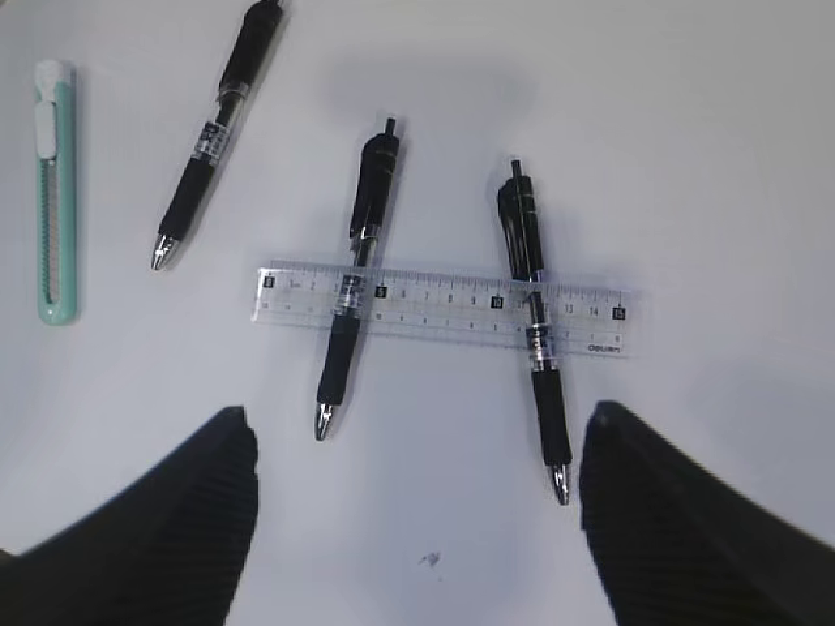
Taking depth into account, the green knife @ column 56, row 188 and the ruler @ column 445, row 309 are 19.2 centimeters apart.
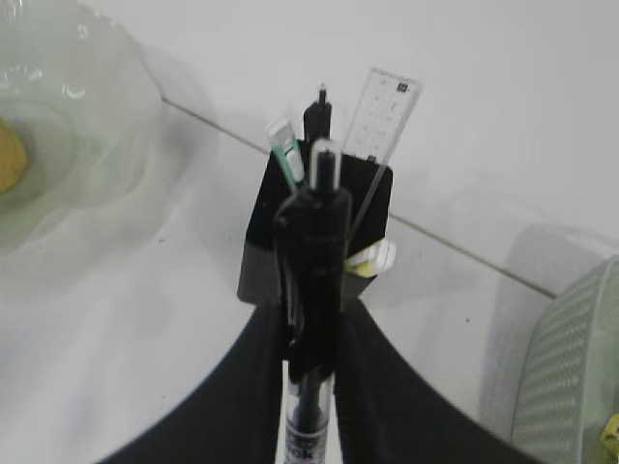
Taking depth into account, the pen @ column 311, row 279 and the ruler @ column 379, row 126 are 18.3 centimeters apart.
